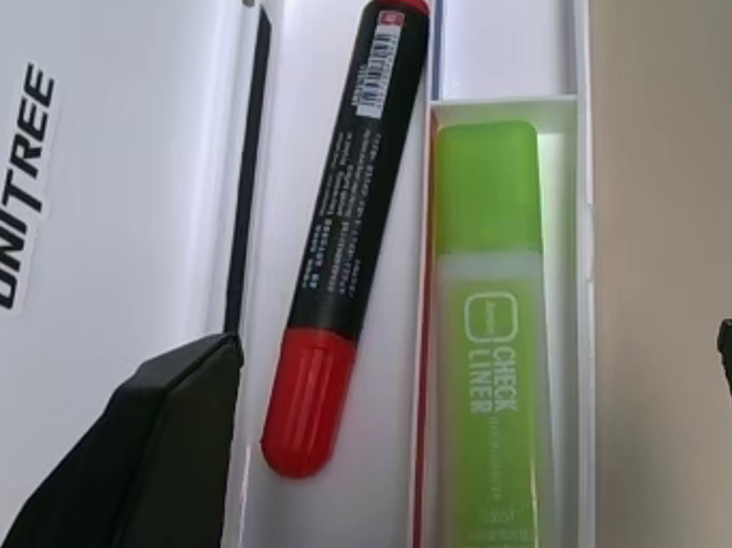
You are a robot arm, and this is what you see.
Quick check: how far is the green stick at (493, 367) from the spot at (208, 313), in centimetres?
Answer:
Approximately 6.9 cm.
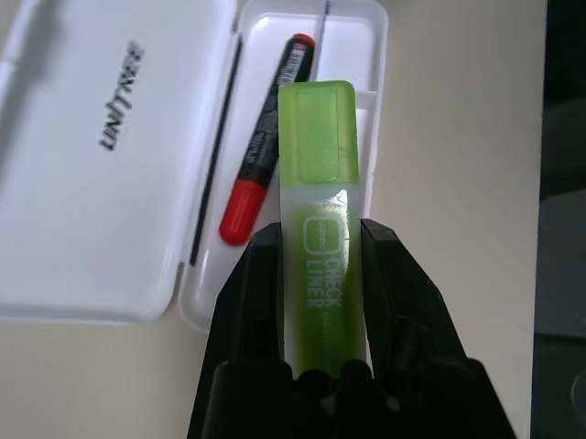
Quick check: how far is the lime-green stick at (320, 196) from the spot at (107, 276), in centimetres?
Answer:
Approximately 10.4 cm.
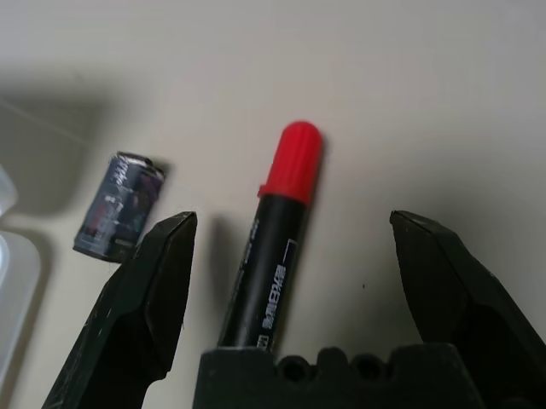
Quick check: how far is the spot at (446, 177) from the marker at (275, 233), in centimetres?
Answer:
Approximately 6.8 cm.
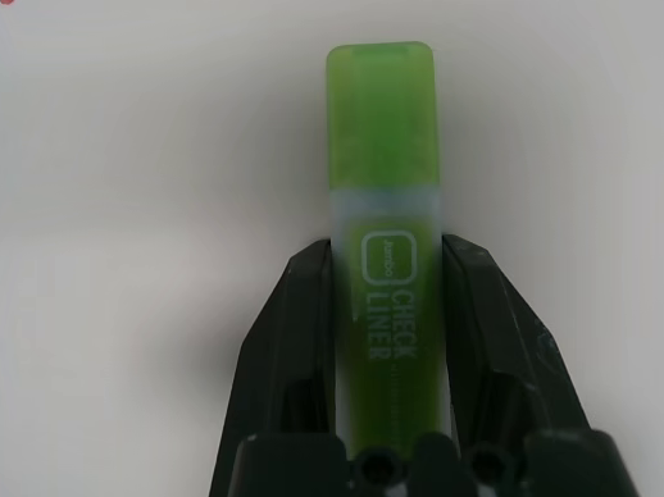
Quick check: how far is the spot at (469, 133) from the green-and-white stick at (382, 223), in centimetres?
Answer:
Approximately 3.6 cm.
